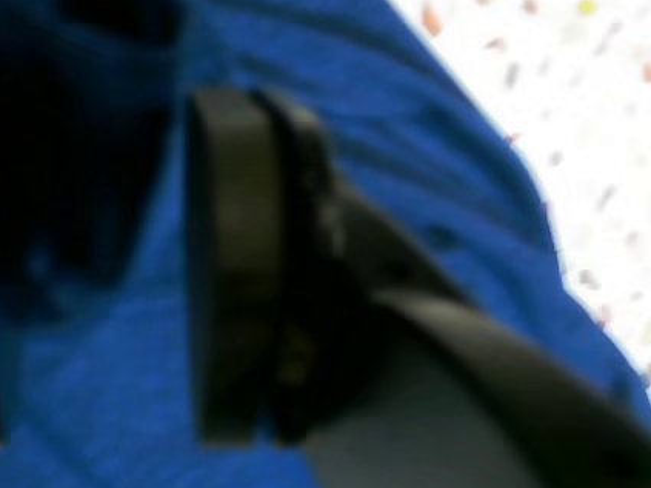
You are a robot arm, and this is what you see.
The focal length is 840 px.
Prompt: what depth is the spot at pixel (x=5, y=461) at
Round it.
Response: Depth: 7in.

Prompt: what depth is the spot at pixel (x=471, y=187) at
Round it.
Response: Depth: 12in.

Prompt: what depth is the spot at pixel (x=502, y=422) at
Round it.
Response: Depth: 3in.

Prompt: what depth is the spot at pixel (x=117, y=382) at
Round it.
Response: Depth: 8in.

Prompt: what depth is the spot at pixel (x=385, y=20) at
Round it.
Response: Depth: 10in.

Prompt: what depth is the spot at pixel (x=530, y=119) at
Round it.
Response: Depth: 13in.

